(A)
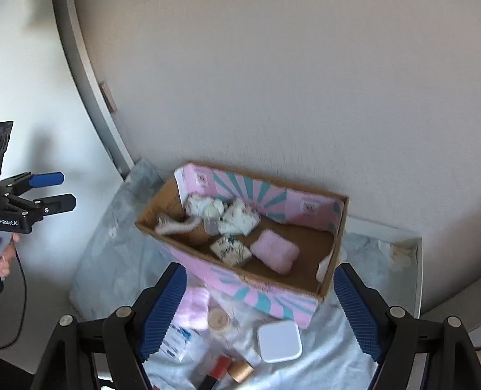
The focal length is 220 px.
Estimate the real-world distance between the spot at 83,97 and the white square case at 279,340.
24.2 inches
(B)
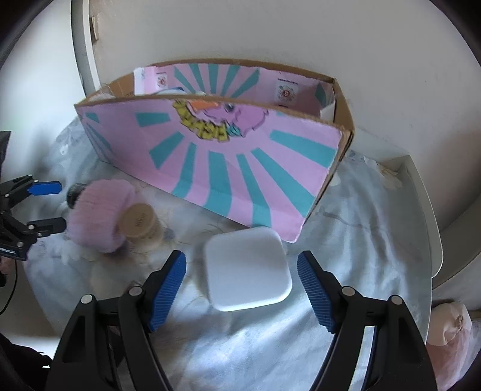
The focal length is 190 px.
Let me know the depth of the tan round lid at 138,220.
5.2 inches
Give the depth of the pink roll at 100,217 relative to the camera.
4.5 inches
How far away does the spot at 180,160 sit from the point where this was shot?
5.6 inches
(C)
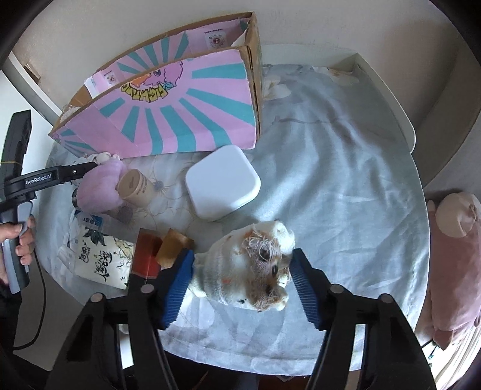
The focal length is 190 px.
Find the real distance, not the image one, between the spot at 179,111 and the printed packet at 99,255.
5.3 inches
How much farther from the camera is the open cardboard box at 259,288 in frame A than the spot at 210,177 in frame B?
4.4 inches
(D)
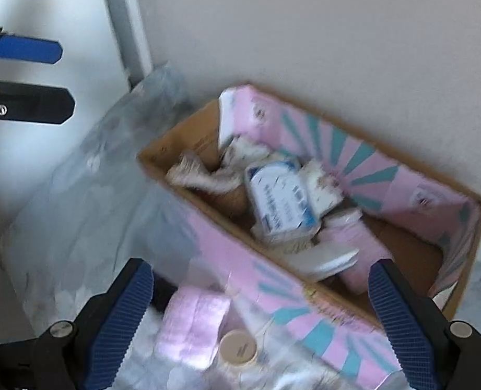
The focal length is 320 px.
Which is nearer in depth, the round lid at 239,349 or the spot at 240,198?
the round lid at 239,349
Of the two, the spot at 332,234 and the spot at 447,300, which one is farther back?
the spot at 332,234
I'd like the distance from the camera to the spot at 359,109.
12.1 inches
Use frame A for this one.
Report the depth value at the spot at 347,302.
3.4 inches
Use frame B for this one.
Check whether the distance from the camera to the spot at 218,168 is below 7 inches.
yes
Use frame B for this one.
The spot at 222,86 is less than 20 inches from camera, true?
yes
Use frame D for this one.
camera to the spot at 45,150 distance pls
16.2 inches
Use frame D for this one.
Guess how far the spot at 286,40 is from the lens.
12.1 inches
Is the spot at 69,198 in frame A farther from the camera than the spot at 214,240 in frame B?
yes
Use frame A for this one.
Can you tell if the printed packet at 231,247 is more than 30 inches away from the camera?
no
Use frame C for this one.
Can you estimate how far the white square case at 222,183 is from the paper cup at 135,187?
3.3 inches
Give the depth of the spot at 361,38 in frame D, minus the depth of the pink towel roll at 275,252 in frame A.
-2.9 inches
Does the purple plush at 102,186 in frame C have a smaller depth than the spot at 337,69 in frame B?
yes
